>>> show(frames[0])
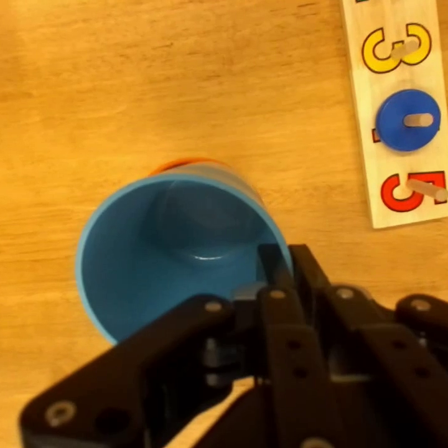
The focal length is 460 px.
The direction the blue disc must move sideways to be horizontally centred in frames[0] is left.
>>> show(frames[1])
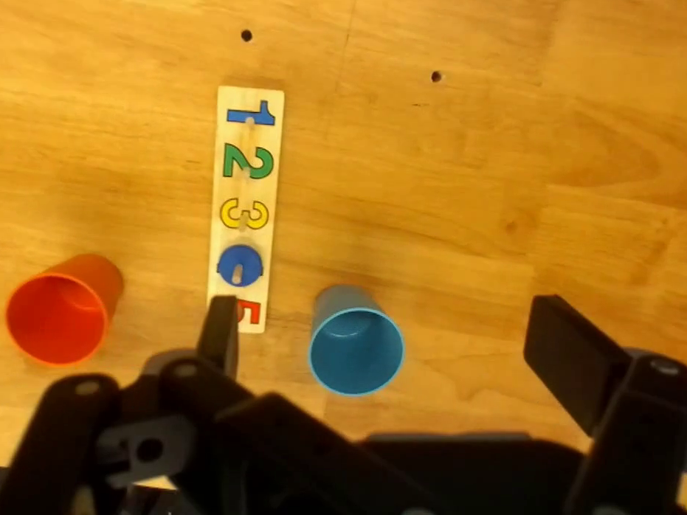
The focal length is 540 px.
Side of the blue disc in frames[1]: left.
